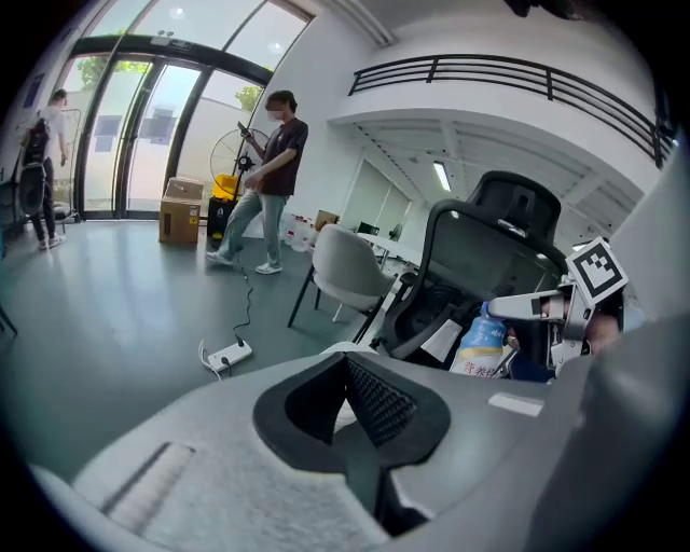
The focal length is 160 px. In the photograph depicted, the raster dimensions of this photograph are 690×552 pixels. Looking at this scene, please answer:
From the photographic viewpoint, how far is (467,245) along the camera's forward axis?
1.531ft

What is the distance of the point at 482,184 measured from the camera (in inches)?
16.14

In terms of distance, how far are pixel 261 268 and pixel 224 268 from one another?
0.369 metres

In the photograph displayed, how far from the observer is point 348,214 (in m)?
3.943

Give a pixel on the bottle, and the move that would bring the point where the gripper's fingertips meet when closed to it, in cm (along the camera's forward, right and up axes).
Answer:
(480,344), offset (6.4, 17.8, -4.3)

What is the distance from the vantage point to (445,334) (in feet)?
1.689

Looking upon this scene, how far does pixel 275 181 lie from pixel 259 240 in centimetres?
153.1

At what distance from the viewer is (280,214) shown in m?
1.402

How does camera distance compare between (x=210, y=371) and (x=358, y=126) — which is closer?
(x=210, y=371)

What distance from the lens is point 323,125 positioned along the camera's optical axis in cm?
234.1

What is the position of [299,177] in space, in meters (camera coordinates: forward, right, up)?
(2.586, -0.793, 1.719)

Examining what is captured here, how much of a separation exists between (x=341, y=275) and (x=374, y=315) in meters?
0.314

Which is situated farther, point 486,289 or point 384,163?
point 384,163

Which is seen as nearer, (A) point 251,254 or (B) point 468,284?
(B) point 468,284

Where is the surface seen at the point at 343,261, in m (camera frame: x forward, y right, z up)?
(0.684, -0.003, 0.054)

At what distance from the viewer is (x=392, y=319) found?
27.39 inches

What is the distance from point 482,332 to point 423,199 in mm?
6197

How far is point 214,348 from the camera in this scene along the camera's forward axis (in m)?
0.701
